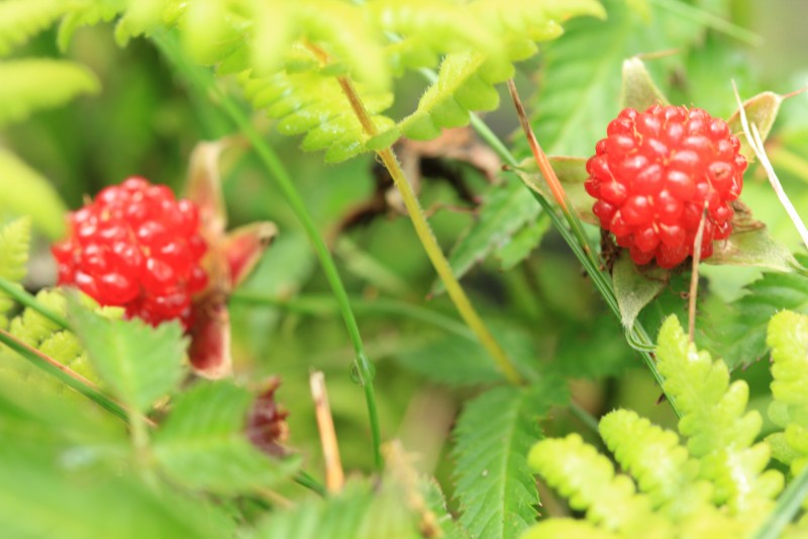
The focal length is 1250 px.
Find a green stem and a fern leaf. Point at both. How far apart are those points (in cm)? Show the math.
Green stem: pixel (299, 212), depth: about 13.1 cm
Fern leaf: pixel (717, 424), depth: about 10.2 cm
Difference in the image plane: about 4.1 cm
Depth difference = 13.1 - 10.2 = 2.9 cm
Total distance = sqrt(difference in the image plane^2 + depth difference^2) = sqrt(4.1^2 + 2.9^2) = 5.0 cm
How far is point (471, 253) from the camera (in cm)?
13.9
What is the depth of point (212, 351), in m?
0.14
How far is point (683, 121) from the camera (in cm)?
12.0
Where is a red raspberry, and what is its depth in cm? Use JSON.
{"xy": [666, 182], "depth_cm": 11.7}
